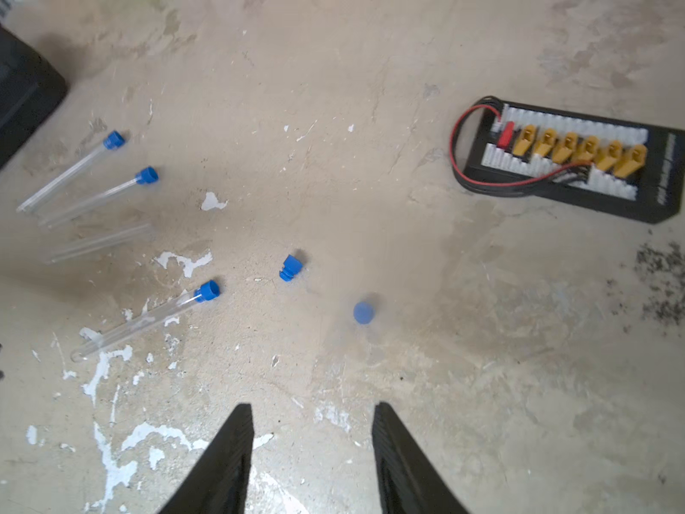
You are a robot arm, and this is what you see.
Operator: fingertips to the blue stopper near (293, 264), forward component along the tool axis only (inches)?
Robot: 6.4 in.
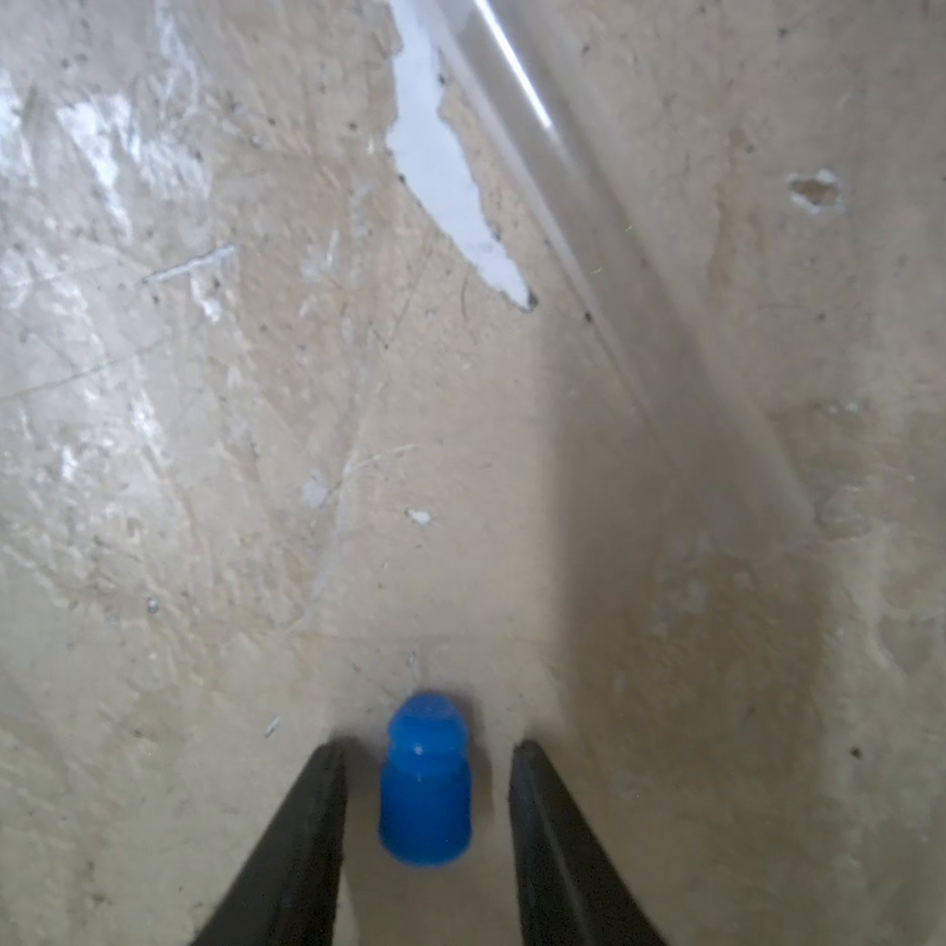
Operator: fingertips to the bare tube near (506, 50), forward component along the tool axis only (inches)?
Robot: 1.4 in.
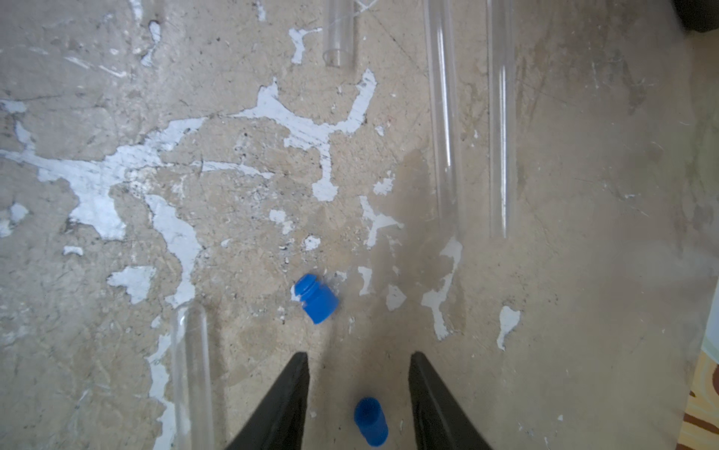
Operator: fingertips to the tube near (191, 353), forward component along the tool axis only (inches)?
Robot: 0.6 in.
